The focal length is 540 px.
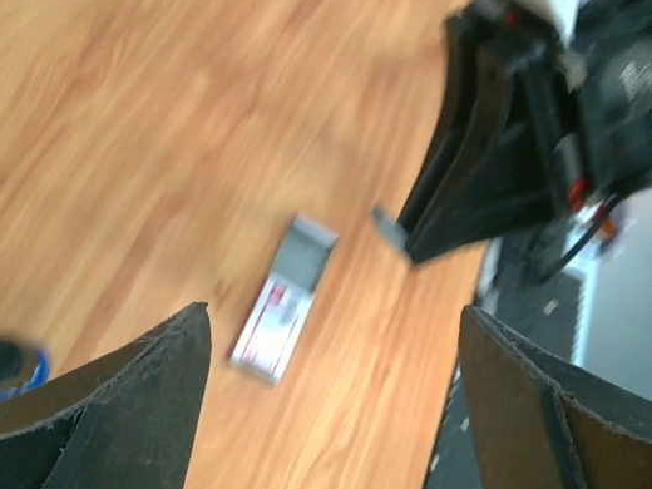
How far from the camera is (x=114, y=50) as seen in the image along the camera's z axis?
420 millimetres

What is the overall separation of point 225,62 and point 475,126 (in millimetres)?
284

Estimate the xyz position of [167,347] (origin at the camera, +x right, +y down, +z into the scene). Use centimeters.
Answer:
(-3.1, 2.1, 10.8)

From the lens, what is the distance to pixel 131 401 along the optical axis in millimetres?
89

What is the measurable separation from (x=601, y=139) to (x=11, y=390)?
315 mm

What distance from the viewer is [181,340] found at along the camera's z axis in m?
0.118

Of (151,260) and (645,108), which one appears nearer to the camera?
(645,108)

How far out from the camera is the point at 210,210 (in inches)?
16.19

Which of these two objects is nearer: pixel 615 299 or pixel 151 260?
pixel 151 260

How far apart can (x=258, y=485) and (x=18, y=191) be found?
0.254m

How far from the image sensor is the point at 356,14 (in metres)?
0.536

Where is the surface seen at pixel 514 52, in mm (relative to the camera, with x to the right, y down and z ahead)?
(73, -75, 209)

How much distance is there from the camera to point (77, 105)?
395 millimetres

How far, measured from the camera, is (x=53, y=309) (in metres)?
0.348

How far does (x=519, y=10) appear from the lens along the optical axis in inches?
8.75

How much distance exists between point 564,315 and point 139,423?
1.633 feet

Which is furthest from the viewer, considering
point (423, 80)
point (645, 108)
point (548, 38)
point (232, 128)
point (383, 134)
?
point (423, 80)

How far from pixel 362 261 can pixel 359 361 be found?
0.272 feet

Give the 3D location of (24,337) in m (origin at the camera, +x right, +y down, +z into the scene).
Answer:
(-0.186, 0.058, 0.336)

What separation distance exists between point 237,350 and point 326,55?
286 millimetres

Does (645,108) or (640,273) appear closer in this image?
(645,108)

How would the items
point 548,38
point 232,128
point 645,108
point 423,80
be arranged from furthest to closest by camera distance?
point 423,80
point 232,128
point 645,108
point 548,38

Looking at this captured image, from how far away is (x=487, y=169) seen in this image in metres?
0.246
